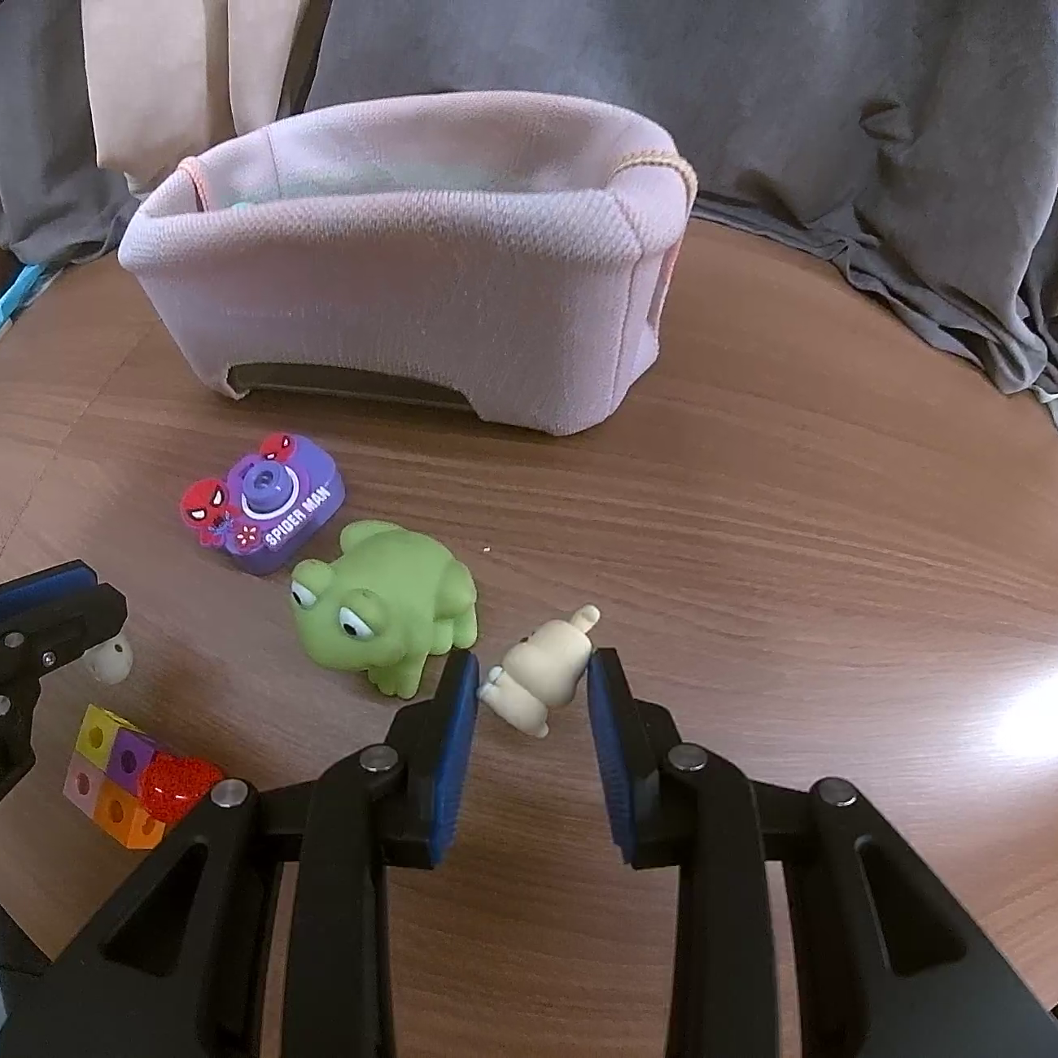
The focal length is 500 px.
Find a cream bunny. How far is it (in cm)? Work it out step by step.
Pixel: (547, 668)
Opposite edges: (520, 642), (577, 684)
Apparent span = √((577 - 520)² + (684 - 642)²) = 71 px
Real span ≈ 1.8 cm
Distance = focal length · real span / apparent span = 500 · 1.8 / 71 = 12.7 cm
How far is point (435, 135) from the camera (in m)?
0.195
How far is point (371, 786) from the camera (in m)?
0.072
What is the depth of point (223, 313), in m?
0.162
